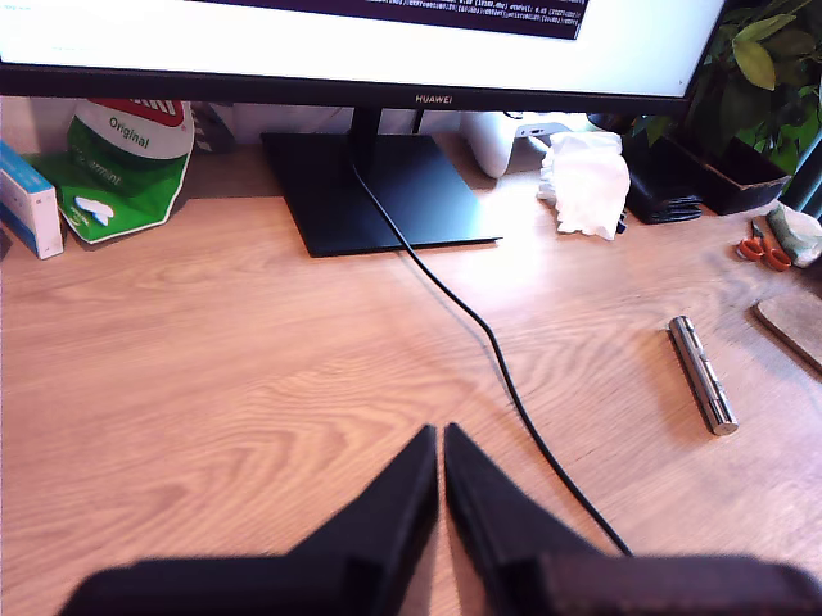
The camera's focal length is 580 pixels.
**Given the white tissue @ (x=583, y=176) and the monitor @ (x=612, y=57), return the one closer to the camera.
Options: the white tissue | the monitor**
the monitor

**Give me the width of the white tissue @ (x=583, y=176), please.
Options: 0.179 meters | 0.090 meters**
0.090 meters

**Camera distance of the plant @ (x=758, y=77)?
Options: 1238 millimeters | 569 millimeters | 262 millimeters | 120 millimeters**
569 millimeters

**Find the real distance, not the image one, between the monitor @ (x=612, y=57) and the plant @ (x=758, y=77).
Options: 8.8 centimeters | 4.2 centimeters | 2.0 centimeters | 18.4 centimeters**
18.4 centimeters

